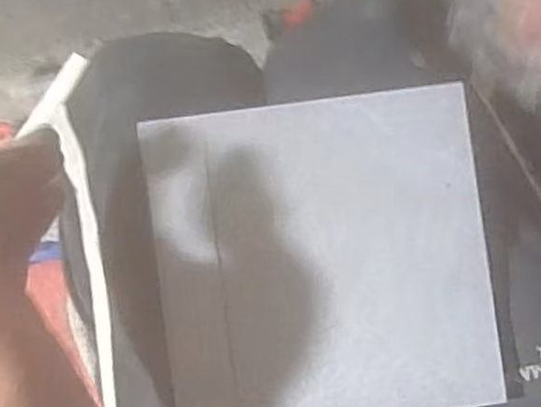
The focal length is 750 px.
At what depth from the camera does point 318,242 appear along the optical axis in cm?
33.6

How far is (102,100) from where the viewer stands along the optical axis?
1.224ft

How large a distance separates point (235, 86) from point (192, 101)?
1.11 inches

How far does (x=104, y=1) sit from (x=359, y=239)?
50.0 cm

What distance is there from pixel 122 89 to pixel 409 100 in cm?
13.4

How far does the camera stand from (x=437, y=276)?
333 millimetres

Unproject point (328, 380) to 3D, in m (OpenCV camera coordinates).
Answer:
(0.026, 0.080, 0.330)

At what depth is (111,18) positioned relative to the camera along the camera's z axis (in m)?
0.774

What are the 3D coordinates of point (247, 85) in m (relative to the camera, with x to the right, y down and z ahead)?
(-0.011, -0.058, 0.374)

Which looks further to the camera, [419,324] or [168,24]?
[168,24]

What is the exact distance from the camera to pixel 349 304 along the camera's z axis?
334mm

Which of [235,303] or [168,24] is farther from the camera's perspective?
[168,24]

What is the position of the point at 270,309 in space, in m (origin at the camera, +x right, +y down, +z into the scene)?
(0.000, 0.048, 0.335)

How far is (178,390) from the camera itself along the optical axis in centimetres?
32.8

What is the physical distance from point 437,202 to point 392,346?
68mm

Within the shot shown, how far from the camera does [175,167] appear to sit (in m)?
0.339

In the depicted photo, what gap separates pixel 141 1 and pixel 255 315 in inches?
19.46

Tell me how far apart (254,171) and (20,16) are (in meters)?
0.496

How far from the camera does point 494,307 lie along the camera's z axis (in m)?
0.330

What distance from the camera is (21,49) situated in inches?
31.17
